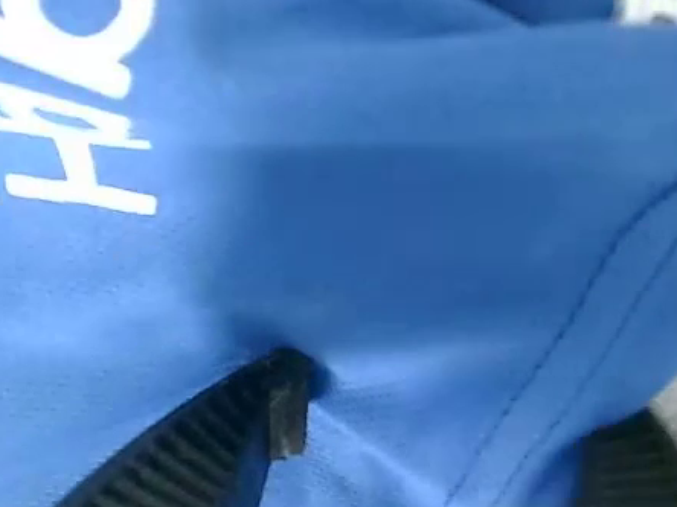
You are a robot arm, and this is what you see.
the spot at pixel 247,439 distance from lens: 0.105 metres
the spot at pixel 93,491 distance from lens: 0.089 metres
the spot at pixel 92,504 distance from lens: 0.088 metres
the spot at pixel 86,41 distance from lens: 0.097 metres
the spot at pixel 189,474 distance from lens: 0.096 metres
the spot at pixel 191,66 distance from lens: 0.097 metres
